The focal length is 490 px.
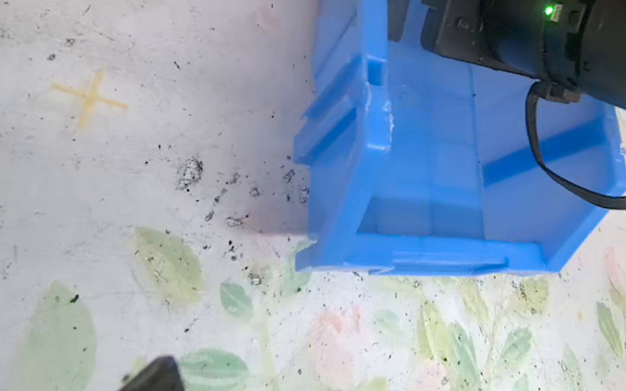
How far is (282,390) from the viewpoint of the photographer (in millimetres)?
291

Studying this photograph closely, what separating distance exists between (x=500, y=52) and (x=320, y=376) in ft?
0.648

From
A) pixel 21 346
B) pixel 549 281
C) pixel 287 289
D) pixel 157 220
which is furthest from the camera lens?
pixel 549 281

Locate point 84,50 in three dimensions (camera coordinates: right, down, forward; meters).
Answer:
(-0.115, -0.073, 0.279)

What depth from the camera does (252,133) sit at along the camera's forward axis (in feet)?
1.025

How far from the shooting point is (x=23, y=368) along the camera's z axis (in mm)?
246

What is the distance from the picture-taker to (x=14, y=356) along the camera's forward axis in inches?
9.65

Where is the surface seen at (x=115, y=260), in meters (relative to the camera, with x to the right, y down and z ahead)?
(-0.089, 0.026, 0.268)

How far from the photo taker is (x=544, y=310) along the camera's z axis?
0.405 metres

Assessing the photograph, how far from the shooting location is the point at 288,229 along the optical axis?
0.311 m

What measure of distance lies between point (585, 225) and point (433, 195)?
106mm

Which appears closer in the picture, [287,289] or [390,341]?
[287,289]

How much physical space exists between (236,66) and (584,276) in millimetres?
365

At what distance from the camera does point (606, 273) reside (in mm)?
461

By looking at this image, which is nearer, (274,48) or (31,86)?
(31,86)

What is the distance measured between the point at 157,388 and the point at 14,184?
0.191m

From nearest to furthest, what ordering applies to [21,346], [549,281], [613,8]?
[613,8]
[21,346]
[549,281]

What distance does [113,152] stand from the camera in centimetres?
27.6

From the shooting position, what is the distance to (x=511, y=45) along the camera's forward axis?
0.213 meters

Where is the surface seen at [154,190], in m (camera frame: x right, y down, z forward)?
(-0.078, -0.005, 0.281)

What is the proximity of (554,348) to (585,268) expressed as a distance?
9.4 centimetres

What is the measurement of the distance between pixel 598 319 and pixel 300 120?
13.28 inches

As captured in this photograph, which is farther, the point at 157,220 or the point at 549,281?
the point at 549,281
